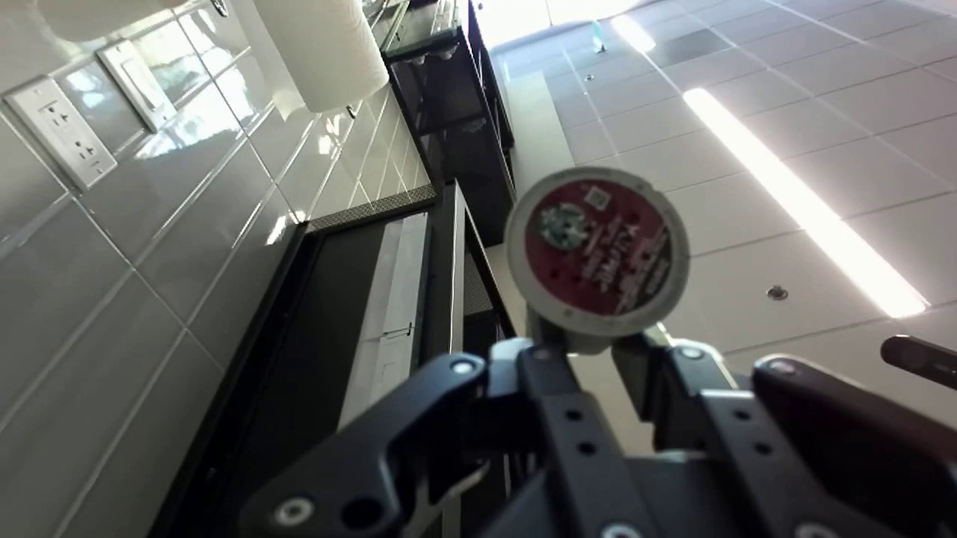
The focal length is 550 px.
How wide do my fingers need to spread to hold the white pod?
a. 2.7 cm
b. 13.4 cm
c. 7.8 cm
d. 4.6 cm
d. 4.6 cm

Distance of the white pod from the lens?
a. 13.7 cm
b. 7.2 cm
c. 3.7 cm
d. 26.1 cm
a. 13.7 cm

